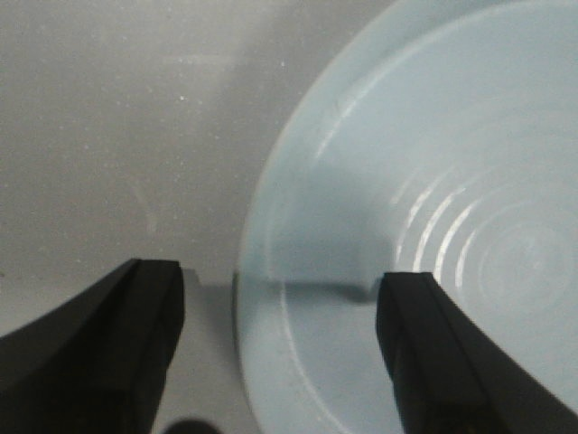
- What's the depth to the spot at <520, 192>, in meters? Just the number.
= 0.137
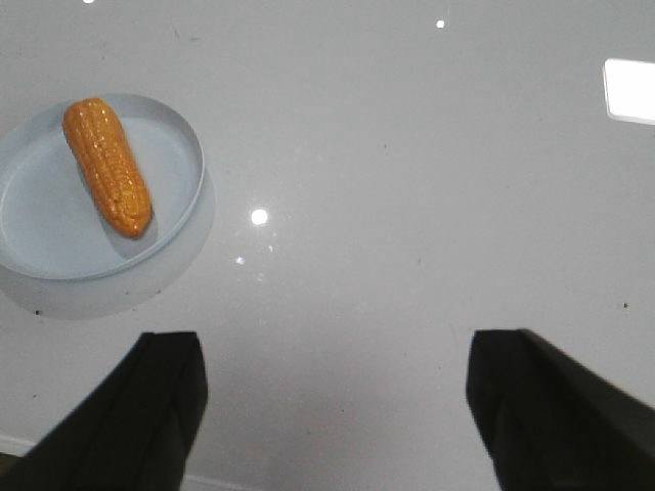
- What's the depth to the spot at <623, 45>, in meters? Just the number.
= 0.512
